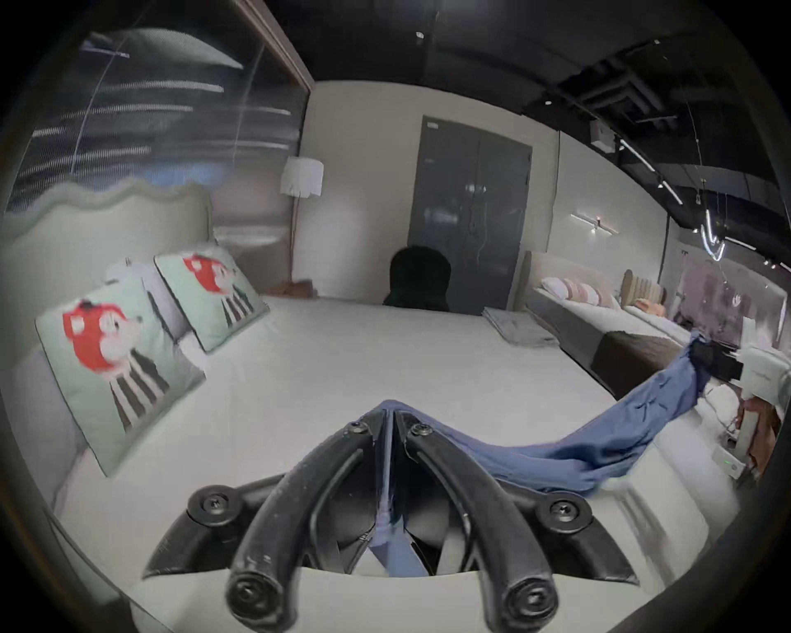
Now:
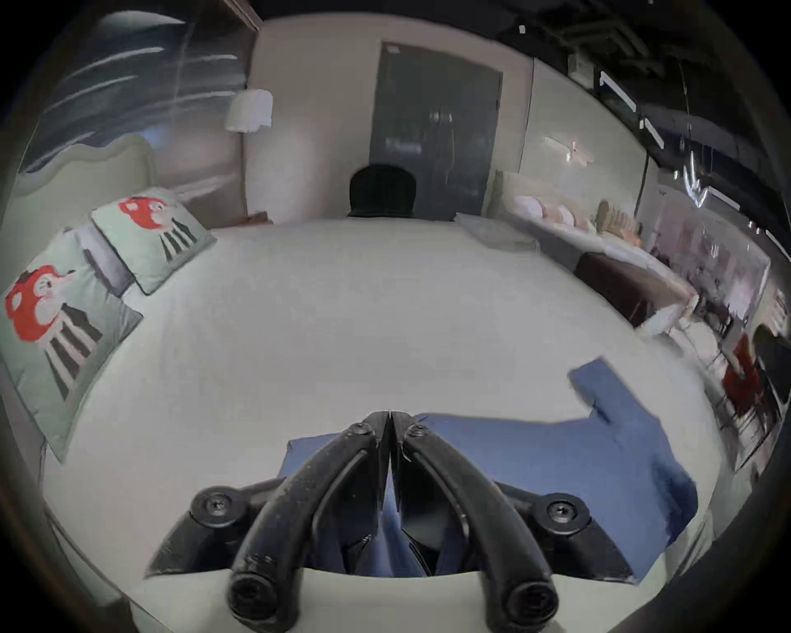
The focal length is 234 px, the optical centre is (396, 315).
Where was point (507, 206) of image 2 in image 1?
[535, 287]
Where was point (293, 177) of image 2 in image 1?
[338, 244]
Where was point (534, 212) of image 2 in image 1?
[560, 293]
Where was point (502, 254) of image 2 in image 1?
[522, 350]
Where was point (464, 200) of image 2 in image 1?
[494, 277]
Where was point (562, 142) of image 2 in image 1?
[586, 218]
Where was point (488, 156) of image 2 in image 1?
[519, 236]
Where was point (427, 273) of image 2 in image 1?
[454, 374]
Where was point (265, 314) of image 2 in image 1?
[322, 400]
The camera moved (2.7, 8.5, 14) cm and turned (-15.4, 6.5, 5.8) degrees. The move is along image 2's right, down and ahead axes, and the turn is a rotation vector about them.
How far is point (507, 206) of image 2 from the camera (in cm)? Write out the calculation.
In image 1: (535, 287)
Lens distortion: too large to triangulate
Estimated depth ≈ 238.6 cm
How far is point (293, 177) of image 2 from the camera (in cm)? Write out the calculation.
In image 1: (338, 244)
Lens distortion: too large to triangulate
Estimated depth ≈ 197.0 cm
